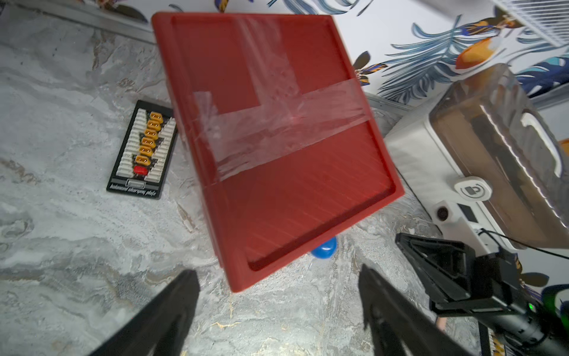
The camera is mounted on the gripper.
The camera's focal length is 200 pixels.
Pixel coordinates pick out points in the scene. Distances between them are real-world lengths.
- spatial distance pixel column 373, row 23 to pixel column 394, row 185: 34 cm.
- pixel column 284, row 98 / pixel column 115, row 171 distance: 28 cm.
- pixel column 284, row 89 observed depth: 18 cm.
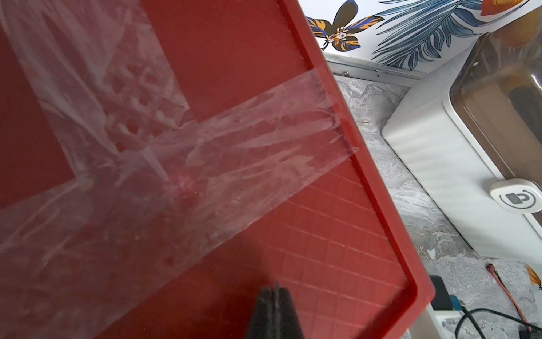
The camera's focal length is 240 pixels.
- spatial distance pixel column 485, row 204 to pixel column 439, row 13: 29 cm.
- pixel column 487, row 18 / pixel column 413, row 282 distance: 50 cm.
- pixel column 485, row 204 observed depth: 38 cm.
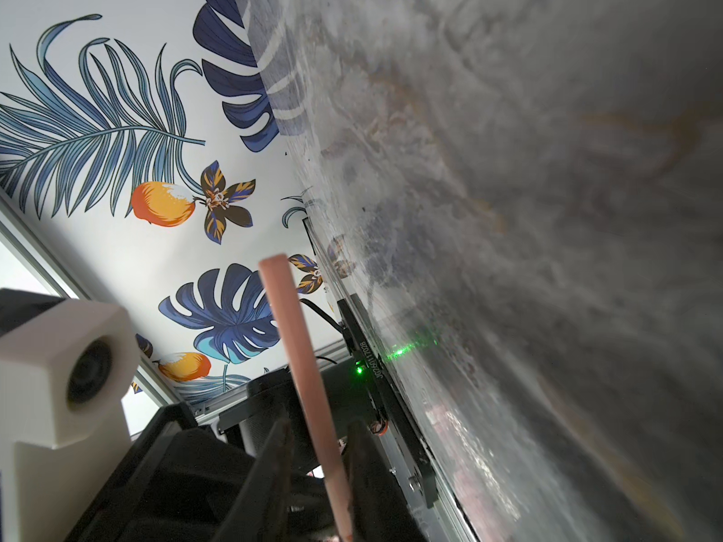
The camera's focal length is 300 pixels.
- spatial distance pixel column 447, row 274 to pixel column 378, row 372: 22 cm.
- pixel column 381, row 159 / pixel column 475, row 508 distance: 17 cm.
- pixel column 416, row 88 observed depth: 7 cm.
